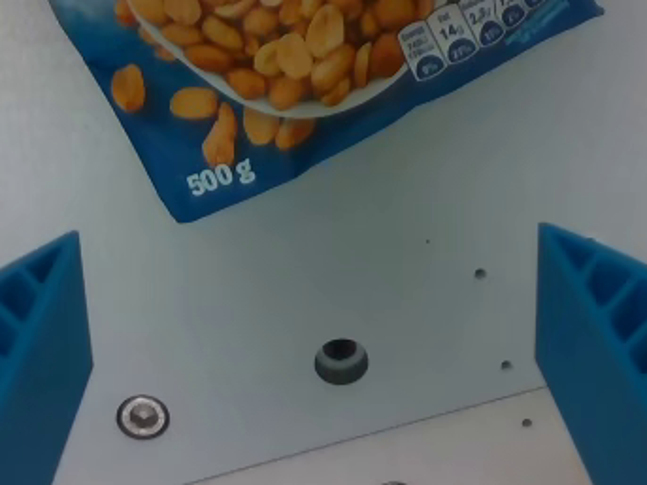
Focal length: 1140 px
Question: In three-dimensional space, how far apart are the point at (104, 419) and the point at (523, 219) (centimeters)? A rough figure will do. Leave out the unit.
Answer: 14

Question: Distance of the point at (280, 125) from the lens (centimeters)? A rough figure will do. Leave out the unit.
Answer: 30

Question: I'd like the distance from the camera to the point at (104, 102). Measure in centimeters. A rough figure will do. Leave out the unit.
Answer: 30

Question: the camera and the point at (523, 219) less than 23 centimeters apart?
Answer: no

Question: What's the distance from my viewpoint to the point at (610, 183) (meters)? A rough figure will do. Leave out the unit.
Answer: 0.32

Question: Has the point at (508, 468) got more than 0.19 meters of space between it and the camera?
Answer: yes

